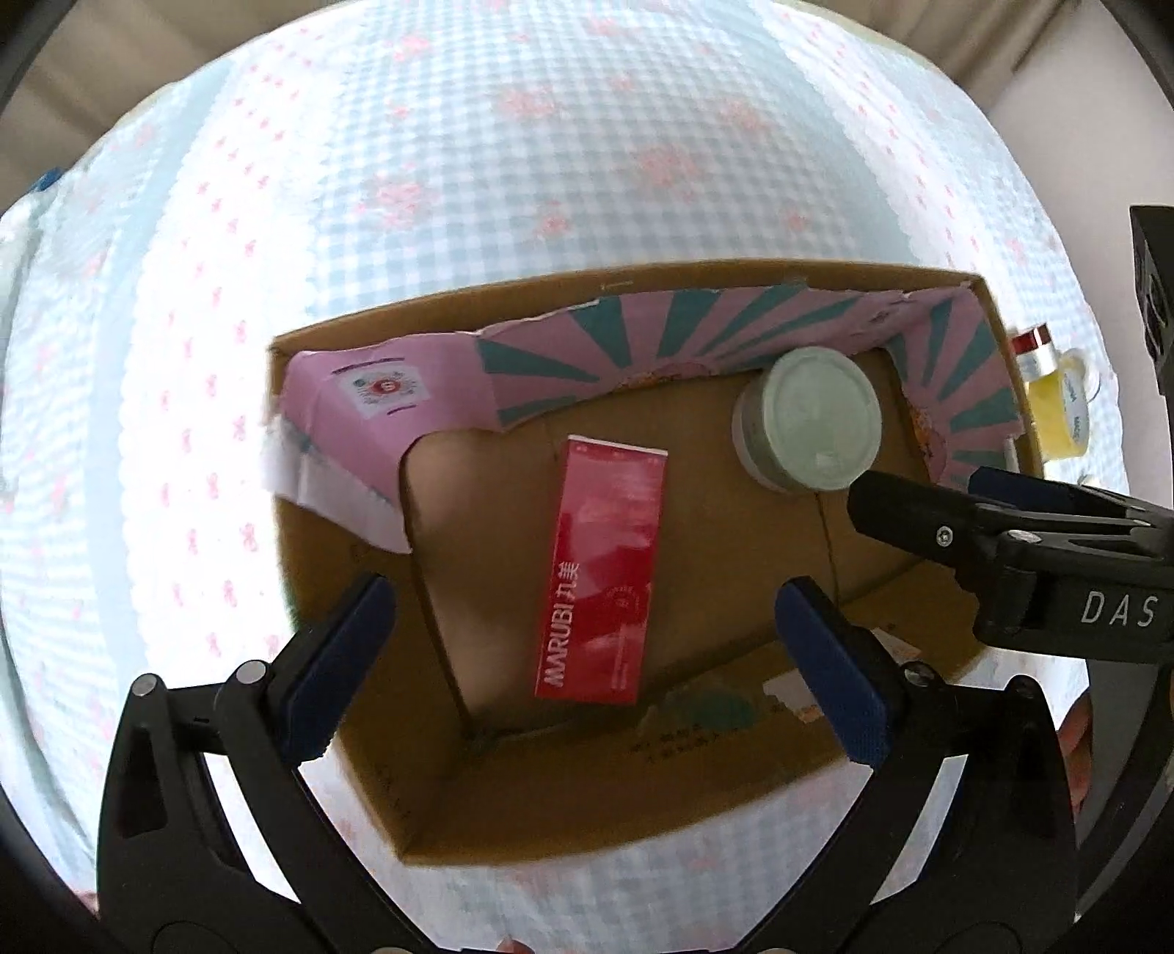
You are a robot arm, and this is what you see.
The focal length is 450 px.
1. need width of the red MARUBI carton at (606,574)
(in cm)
About 3.7 cm.
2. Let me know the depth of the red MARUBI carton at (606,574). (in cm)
About 15.6 cm.
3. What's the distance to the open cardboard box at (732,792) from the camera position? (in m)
About 0.105 m.
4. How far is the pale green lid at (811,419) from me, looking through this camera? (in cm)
About 17.5 cm.
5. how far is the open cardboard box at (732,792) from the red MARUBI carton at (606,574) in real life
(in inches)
About 3.5 in.
